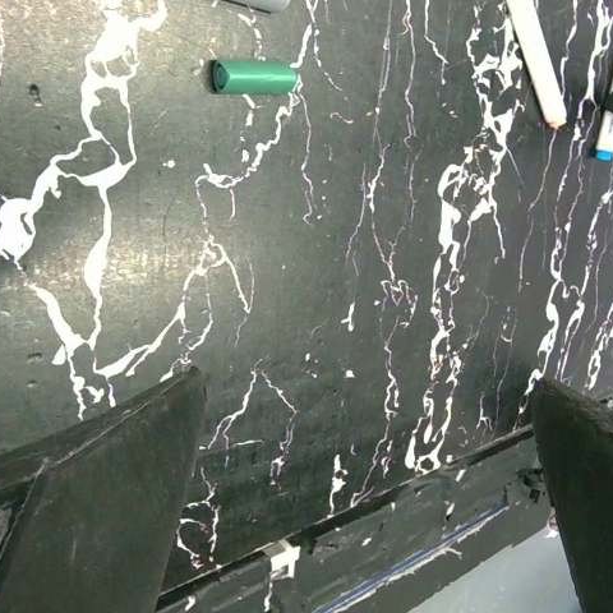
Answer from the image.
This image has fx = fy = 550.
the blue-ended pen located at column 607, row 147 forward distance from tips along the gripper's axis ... 11.2 inches
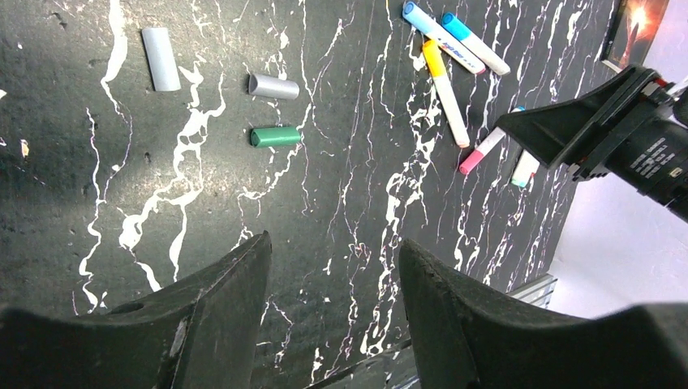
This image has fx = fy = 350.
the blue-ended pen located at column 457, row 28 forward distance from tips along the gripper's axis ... 9.0 inches
